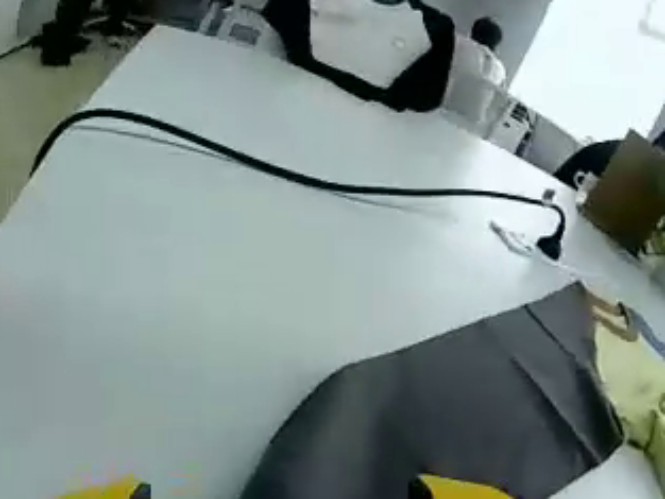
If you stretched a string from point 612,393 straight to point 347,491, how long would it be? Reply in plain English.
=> The distance from point 612,393 to point 347,491 is 28 centimetres.
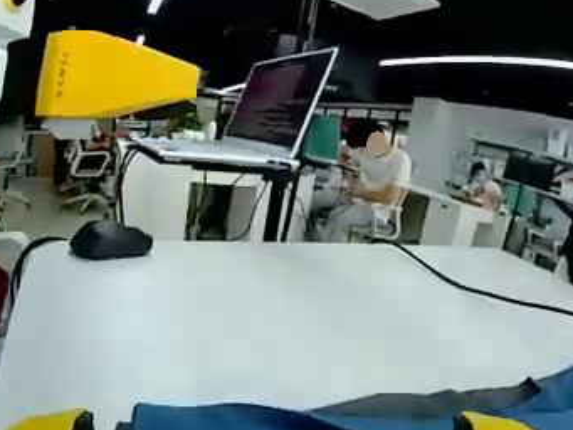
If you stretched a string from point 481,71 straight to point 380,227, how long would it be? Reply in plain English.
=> The distance from point 481,71 to point 380,227 is 409 centimetres.
